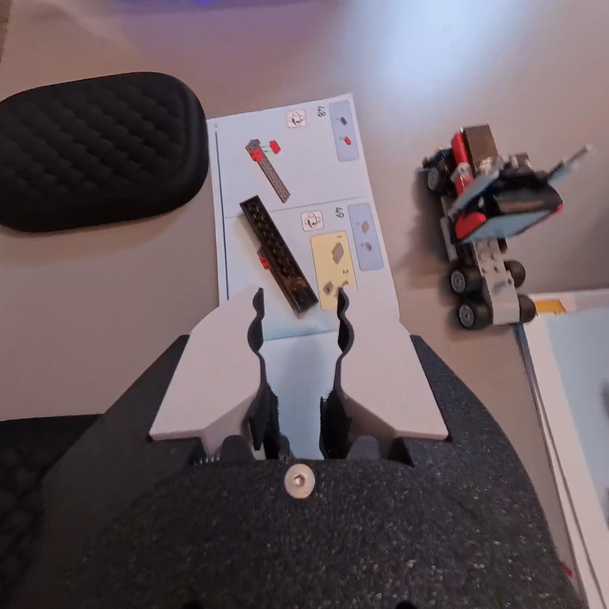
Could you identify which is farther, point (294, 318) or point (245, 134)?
point (245, 134)

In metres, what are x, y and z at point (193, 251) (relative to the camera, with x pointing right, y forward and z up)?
(-0.087, 0.199, 0.042)

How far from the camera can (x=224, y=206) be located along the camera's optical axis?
0.672 feet

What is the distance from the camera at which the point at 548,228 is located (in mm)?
190

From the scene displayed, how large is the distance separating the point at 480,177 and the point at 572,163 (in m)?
0.042

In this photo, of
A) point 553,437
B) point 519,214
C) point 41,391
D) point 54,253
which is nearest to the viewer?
point 519,214

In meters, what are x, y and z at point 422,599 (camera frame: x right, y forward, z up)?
(0.017, 0.038, -0.043)

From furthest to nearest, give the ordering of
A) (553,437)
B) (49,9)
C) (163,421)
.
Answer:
(49,9) > (553,437) > (163,421)

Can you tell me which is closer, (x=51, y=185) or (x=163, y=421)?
(x=163, y=421)

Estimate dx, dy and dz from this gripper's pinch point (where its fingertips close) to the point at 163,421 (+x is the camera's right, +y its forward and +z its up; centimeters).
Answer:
(-3.3, -8.0, -3.8)

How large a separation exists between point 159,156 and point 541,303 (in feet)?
0.979

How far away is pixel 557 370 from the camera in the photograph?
0.547 ft

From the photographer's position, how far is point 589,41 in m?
0.219

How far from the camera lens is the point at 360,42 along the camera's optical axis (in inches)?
9.05

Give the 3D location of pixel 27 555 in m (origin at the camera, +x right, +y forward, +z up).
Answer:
(-0.158, 0.146, -0.143)

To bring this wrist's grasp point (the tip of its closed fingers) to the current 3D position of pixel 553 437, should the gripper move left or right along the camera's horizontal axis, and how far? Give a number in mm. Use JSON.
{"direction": "right", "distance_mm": 160}

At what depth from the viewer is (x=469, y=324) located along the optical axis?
0.169 m

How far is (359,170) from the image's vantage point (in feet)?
0.675

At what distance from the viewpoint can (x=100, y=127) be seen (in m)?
0.201

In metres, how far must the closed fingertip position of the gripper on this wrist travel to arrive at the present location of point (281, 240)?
0.066

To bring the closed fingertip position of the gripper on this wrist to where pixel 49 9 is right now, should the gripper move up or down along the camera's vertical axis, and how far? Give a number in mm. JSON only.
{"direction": "up", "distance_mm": 285}

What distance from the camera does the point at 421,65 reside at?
22.2 centimetres

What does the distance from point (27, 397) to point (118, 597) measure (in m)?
0.226

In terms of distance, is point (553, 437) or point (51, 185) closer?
point (553, 437)

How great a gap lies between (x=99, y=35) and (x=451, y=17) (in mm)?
329

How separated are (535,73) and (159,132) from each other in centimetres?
31.4

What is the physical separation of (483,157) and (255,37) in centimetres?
23.3
